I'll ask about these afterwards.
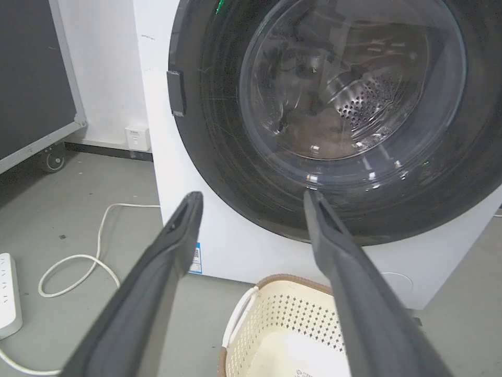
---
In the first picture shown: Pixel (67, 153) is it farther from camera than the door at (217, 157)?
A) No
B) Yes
B
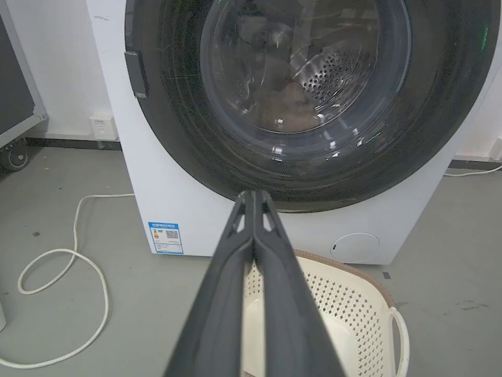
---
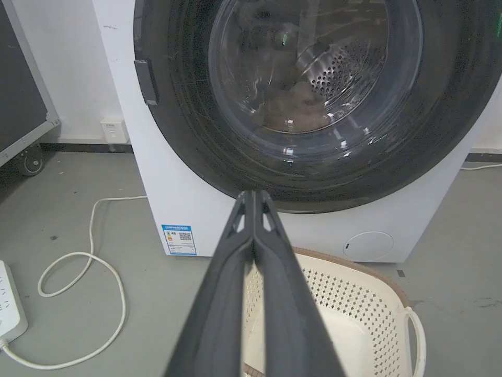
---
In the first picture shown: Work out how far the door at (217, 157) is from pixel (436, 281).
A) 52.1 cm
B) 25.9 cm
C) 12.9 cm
A
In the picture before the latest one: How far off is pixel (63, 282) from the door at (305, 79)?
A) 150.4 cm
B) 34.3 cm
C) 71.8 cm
C
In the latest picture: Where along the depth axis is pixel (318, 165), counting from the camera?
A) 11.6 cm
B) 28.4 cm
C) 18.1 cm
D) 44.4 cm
D
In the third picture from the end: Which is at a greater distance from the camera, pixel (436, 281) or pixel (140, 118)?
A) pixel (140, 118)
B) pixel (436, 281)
A
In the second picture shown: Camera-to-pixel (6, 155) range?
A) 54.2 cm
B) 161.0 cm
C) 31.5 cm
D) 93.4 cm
D
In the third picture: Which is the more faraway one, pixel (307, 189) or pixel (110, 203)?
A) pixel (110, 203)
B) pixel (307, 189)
A
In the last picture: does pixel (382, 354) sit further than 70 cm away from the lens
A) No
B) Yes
A
